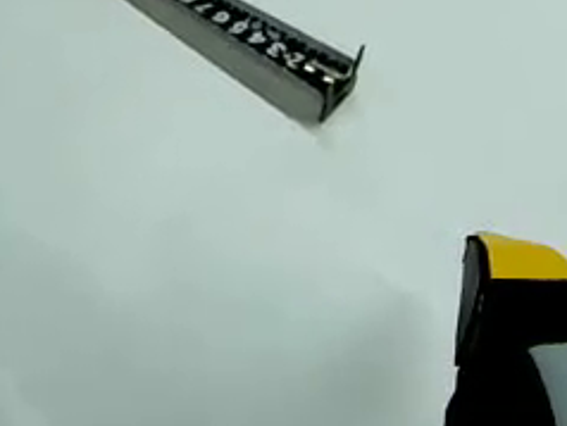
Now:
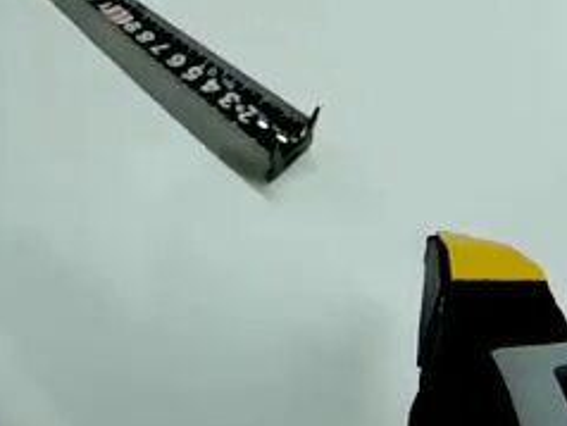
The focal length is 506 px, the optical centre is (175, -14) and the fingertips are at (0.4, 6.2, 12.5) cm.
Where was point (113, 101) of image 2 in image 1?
[156, 62]
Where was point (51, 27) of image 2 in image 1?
out of view
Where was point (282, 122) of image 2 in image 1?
[329, 64]
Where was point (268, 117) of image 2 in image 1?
[315, 62]
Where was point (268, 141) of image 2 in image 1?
[318, 82]
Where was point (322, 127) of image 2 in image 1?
[366, 68]
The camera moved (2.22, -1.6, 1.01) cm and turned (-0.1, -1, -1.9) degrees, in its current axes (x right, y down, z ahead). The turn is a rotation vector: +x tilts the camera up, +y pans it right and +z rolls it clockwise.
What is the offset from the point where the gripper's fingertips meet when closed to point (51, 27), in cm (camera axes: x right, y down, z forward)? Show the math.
In image 1: out of view, so can't triangulate
Depth by eye ~ 22.6 cm
Right of the camera ~ -5.7 cm
Down from the camera ~ 1.9 cm
Offset = (right, down, depth) - fingertips = (-5.7, 1.9, 22.6) - (0.4, 6.2, 12.5) = (-6.1, -4.3, 10.1) cm
Between the fingers? no
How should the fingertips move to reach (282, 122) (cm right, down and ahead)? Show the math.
In image 1: (329, 64)
Lens distortion: small
With the camera's turn undone = (329, 64) rotated by (0.1, 1, 1.9) degrees = (336, 69)
Parallax in x = 336 - 282 = 54 px
Pixels from centre = 336 - 175 = 161 px
Depth = (focal length * move right - pixels from centre * move ahead) / parallax = (506 * 2.22 - 161 * 1.01) / 54 = (1123.32 - 162.61) / 54 = 960.71 / 54 = 17.8 cm
Right of the camera ~ 3.9 cm
Down from the camera ~ 4.9 cm
Offset = (right, down, depth) - fingertips = (3.9, 4.9, 17.8) - (0.4, 6.2, 12.5) = (3.5, -1.3, 5.3) cm
Between the fingers? no
